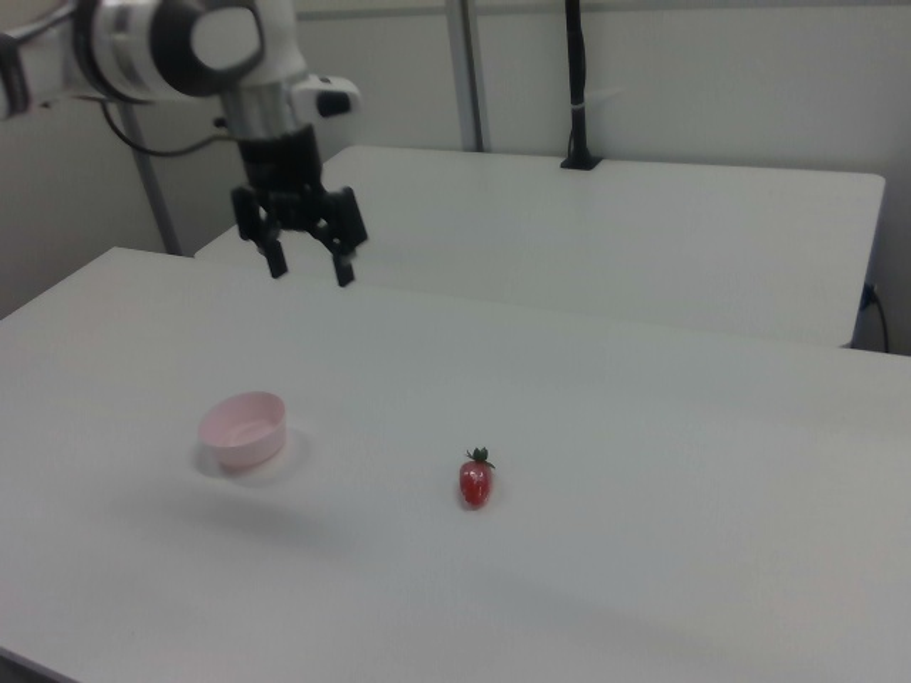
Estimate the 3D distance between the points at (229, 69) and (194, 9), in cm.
5.3
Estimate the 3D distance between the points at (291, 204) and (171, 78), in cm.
19.8
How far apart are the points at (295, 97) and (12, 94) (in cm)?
23.4
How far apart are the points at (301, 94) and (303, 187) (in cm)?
9.2
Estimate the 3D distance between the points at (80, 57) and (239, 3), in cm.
14.4
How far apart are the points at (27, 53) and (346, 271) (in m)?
0.34
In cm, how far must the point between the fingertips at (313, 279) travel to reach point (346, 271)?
5.7
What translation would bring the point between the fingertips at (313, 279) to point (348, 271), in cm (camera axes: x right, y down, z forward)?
4.2, -0.6, -4.1
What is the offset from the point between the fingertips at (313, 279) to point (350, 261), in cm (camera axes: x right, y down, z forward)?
4.4, -1.6, -4.0
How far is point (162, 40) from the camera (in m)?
0.68
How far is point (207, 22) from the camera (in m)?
0.69
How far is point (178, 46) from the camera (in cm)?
68.4
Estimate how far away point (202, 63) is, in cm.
69.8
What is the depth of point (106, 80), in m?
0.73
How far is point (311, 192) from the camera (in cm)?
85.0
